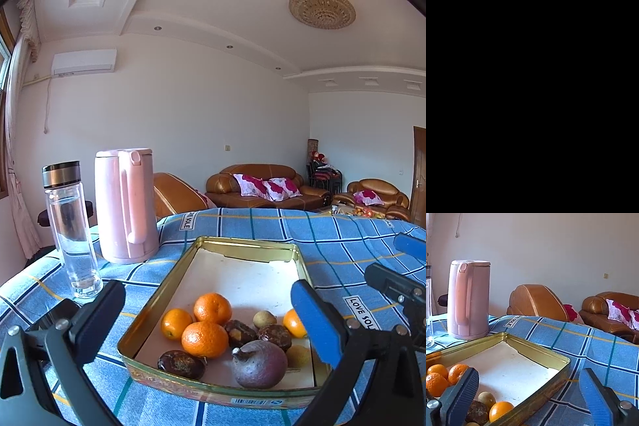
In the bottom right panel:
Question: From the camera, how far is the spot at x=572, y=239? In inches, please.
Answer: Estimated at 96 in.

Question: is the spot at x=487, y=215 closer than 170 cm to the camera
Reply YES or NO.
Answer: NO

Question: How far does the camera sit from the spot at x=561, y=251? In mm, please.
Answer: Maybe 2469 mm.

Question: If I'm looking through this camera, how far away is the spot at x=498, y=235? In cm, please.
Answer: 224 cm from the camera.

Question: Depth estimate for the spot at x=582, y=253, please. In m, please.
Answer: 2.54 m.

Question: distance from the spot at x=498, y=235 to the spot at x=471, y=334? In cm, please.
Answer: The distance is about 221 cm.

